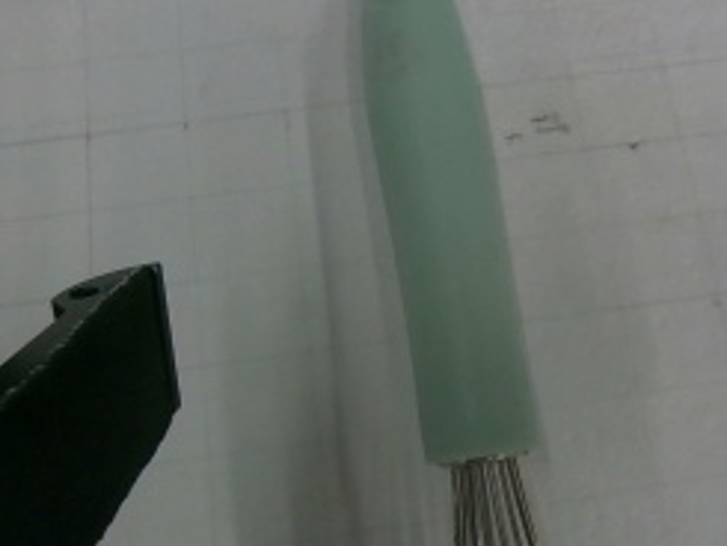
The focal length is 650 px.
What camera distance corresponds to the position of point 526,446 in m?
0.12

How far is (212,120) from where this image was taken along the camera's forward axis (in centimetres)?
15.9

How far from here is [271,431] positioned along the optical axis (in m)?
0.14

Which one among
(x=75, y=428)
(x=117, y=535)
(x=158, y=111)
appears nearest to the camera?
(x=75, y=428)

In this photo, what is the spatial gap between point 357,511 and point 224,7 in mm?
126

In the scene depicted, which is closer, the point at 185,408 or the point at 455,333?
the point at 455,333

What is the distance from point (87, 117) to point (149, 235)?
35mm

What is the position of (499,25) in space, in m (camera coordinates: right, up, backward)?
(0.035, 0.063, -0.161)

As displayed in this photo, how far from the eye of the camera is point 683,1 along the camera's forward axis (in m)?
0.16

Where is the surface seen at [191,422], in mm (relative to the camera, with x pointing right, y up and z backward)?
(-37, -33, -144)

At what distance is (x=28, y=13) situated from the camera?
168 millimetres

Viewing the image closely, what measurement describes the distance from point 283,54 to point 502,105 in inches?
2.21

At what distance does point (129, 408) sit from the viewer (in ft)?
0.26

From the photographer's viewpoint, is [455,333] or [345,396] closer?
[455,333]

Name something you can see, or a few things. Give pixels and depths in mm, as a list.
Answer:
- whisk (443,218): 127 mm

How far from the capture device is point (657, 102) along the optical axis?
0.507ft

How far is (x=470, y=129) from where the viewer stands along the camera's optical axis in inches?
5.25

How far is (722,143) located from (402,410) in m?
0.10
